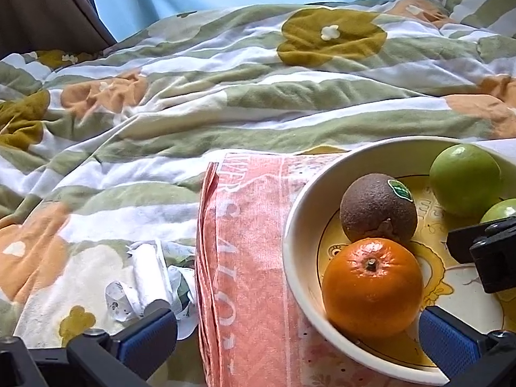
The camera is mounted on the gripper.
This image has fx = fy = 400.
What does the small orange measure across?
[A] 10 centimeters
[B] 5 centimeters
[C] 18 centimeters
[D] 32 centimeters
[B]
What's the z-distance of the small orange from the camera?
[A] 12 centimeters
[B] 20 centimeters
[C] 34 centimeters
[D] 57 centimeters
[B]
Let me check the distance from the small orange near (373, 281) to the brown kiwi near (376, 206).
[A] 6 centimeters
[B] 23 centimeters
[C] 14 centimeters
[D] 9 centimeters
[A]
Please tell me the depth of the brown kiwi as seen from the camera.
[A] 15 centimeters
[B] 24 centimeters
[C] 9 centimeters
[B]
